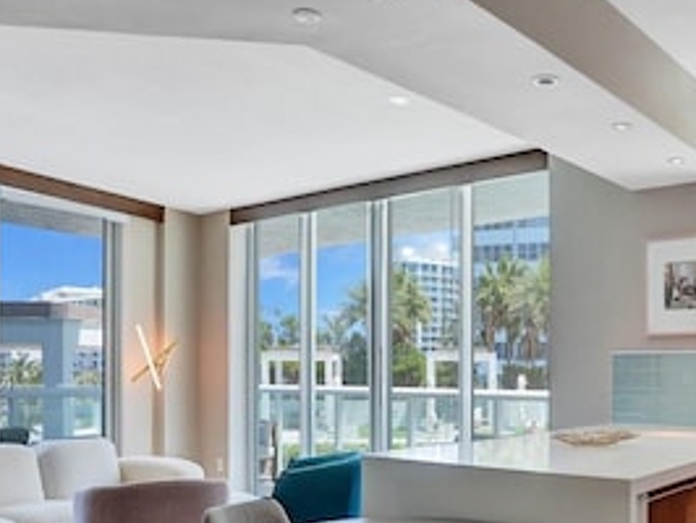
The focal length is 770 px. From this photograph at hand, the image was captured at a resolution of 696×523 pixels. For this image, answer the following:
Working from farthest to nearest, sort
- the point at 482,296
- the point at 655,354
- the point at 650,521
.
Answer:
the point at 482,296 > the point at 655,354 > the point at 650,521

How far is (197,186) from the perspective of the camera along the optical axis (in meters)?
6.82

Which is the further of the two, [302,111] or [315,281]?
[315,281]

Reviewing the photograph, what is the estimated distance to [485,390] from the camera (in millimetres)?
5489

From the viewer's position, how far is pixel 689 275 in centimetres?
414

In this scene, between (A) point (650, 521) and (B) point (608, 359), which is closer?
(A) point (650, 521)

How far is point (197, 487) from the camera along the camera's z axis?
4.03 meters

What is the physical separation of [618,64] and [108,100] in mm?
2902

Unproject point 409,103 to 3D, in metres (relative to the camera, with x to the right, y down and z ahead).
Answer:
(0.37, -0.84, 4.40)

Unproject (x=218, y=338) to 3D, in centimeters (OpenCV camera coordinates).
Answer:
(-114, 76, 758)

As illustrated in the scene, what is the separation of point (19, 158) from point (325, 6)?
4311 millimetres

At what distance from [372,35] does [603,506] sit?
5.46ft

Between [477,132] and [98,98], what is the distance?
212 cm

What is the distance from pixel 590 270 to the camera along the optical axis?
4629mm

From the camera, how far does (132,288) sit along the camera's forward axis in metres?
7.41

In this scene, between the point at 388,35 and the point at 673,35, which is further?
the point at 673,35

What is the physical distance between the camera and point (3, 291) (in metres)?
6.53

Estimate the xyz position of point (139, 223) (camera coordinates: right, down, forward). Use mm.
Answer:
(-1750, -271, 7551)

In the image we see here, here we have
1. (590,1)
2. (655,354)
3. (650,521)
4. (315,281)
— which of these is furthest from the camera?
(315,281)

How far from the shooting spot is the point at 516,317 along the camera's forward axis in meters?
5.34

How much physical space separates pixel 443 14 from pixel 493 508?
1578 millimetres

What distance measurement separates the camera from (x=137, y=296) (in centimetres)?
744

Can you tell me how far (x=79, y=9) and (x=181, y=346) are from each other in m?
5.35
